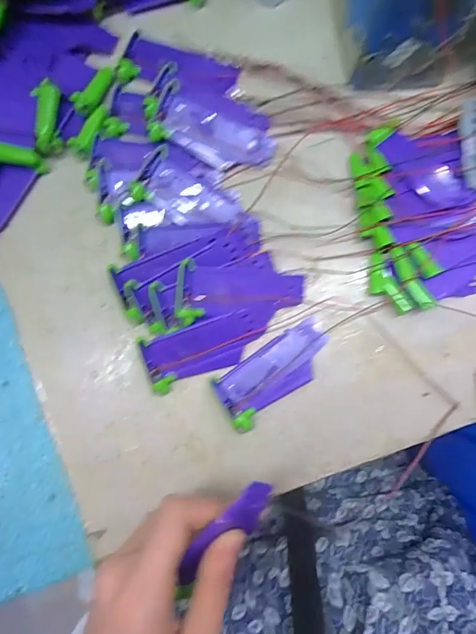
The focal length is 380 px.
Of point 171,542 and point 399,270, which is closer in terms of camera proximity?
point 171,542

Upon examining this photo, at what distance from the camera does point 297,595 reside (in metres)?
0.312

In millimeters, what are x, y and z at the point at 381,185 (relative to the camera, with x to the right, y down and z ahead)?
(103, -94, 274)

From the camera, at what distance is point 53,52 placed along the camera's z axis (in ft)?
0.941

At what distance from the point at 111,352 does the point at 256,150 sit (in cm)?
18.4

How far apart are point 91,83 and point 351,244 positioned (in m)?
0.229

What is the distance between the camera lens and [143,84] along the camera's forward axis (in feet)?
0.995

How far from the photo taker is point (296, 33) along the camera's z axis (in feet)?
1.006

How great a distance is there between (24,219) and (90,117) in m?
0.092

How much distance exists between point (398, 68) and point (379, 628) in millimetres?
406

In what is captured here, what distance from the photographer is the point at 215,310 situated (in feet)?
0.872

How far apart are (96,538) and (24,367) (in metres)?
0.130

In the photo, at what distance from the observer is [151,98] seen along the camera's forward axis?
28.2cm

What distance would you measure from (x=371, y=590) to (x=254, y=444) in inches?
6.07

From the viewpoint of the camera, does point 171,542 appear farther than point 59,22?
No

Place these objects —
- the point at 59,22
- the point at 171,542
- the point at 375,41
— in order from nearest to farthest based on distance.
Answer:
1. the point at 171,542
2. the point at 375,41
3. the point at 59,22

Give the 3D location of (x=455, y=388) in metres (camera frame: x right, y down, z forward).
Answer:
(0.155, 0.051, 0.272)

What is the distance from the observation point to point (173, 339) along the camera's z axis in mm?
263

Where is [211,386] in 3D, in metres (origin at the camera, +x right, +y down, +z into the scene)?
(-0.019, 0.049, 0.271)

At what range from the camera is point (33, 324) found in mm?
277

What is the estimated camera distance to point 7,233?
28.7cm

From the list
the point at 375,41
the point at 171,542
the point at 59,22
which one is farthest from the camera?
the point at 59,22

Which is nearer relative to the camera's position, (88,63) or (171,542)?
(171,542)
